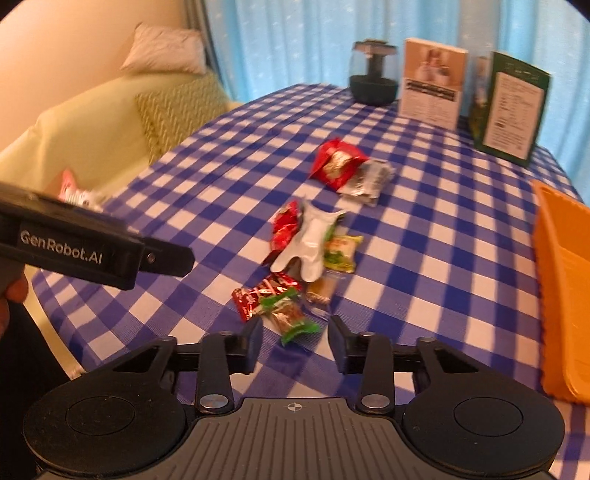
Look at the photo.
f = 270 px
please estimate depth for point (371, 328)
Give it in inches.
8.1 inches
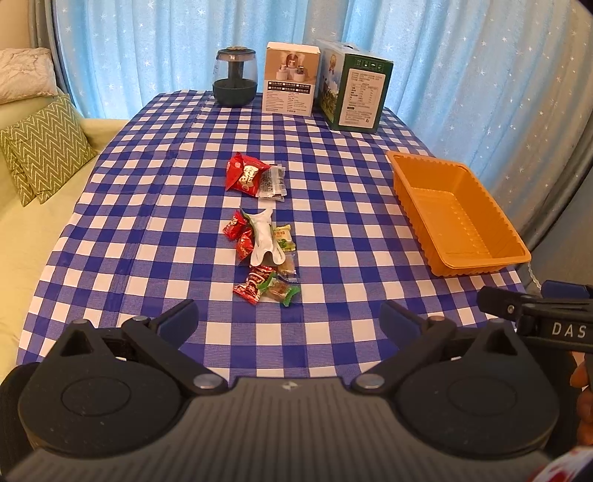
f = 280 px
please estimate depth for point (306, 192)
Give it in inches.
18.6 inches
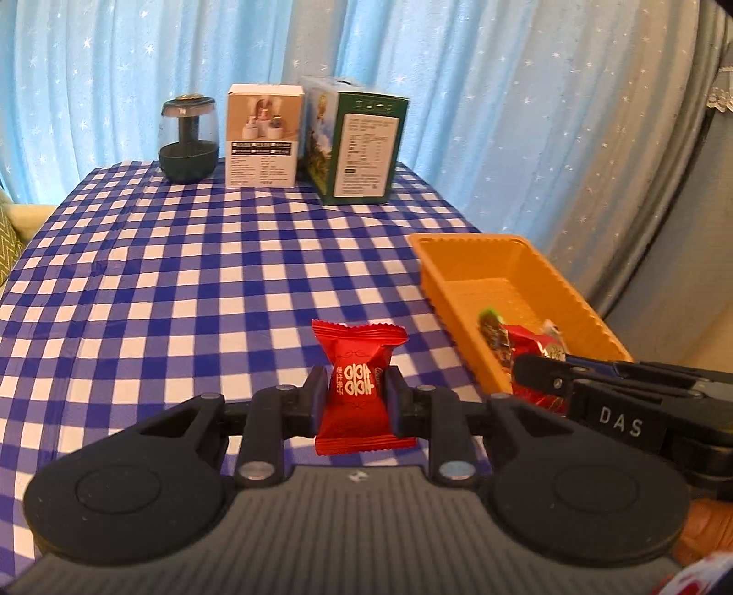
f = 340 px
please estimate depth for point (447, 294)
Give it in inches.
13.9 inches
